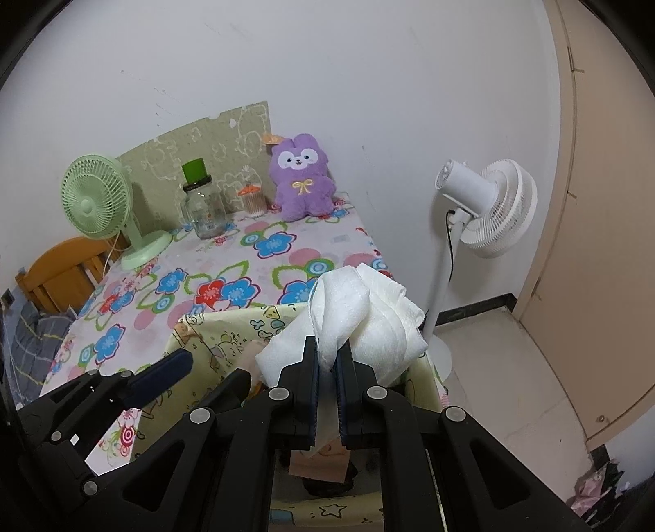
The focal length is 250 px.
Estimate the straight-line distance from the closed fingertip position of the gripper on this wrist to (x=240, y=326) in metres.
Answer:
0.103

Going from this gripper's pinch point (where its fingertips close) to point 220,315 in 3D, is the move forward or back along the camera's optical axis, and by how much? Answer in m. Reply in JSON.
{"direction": "forward", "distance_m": 0.069}

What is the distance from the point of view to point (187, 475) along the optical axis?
41 mm

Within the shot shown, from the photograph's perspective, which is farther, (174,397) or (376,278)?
(174,397)

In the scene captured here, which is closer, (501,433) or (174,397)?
(174,397)

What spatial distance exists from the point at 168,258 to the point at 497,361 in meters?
1.321

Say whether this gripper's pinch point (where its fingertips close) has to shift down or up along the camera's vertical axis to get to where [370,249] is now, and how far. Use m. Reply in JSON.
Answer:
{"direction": "up", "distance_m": 0.091}

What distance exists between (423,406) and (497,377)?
109.0 centimetres

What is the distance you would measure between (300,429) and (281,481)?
0.520 feet

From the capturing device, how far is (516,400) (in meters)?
0.758

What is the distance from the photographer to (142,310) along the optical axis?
0.375 m

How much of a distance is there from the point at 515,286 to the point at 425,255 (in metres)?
0.675

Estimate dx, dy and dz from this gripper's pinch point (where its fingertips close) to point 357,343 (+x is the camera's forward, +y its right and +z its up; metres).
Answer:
(-0.018, 0.013, 0.008)

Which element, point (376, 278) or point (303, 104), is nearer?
point (376, 278)

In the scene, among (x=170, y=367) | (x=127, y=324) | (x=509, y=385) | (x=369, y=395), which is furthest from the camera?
(x=509, y=385)

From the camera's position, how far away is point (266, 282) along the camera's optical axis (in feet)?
1.282

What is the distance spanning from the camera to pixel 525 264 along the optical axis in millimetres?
940

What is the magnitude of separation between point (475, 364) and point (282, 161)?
1102mm

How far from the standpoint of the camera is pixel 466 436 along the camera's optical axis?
54 millimetres

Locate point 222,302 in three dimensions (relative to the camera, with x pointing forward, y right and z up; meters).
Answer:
(0.366, -0.159, -0.034)

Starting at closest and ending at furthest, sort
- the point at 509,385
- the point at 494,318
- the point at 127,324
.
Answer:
the point at 127,324, the point at 509,385, the point at 494,318

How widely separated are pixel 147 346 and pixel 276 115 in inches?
22.93

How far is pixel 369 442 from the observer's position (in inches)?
2.57

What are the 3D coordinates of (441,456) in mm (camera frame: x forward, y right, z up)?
(57, 36, -54)

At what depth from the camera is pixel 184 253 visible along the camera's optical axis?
521 mm

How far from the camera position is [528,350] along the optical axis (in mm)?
918

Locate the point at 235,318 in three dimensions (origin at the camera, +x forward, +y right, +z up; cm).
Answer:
(19.8, -7.4, -3.2)
